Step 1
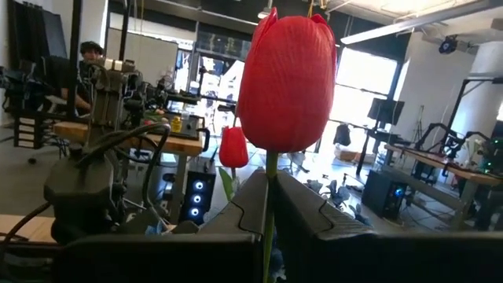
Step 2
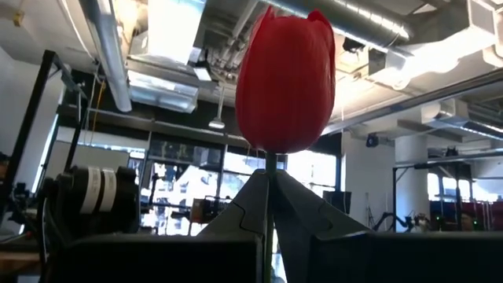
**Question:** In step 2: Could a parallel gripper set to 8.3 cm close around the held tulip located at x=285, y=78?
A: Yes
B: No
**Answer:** A

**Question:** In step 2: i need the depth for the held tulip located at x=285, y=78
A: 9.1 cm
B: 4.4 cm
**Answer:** A

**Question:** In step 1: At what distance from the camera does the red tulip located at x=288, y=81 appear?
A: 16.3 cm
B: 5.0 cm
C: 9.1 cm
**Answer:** C

